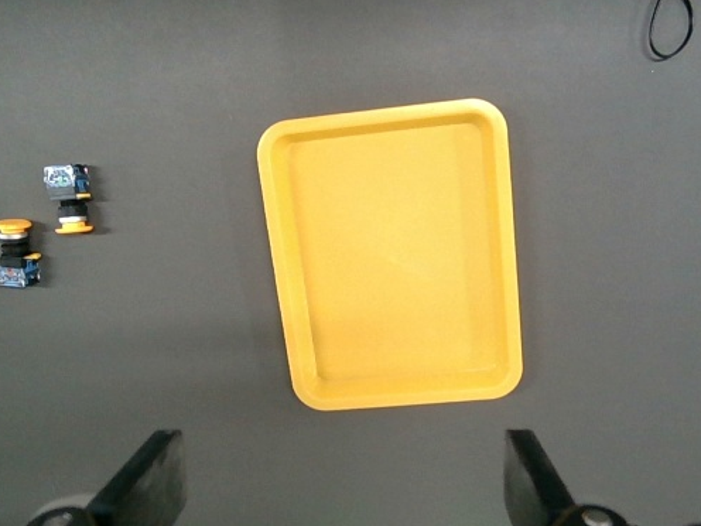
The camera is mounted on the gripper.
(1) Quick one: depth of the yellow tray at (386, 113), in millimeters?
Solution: roughly 565 mm
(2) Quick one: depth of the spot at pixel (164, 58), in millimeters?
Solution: roughly 610 mm
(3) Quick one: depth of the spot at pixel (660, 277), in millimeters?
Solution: roughly 592 mm
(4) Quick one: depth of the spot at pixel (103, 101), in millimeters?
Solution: roughly 630 mm
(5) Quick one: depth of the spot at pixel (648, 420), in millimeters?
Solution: roughly 629 mm
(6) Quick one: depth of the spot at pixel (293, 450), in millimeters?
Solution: roughly 695 mm
